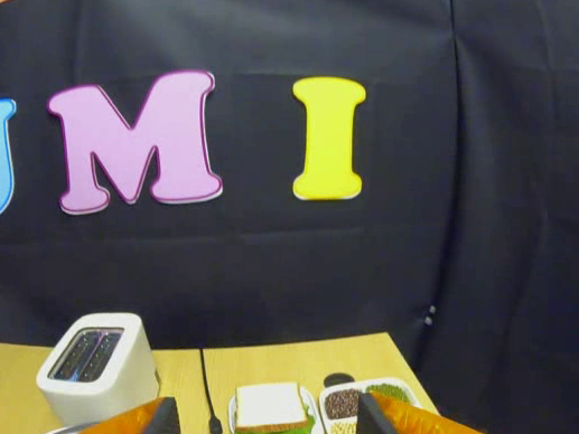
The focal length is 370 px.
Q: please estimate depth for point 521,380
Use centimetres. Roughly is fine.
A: 67 centimetres
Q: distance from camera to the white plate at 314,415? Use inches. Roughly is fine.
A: 18 inches
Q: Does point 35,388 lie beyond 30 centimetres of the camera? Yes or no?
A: yes
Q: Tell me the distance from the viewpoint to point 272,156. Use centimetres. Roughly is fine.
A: 75 centimetres
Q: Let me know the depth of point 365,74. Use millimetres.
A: 752 millimetres
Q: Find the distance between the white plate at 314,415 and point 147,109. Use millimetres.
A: 702 millimetres
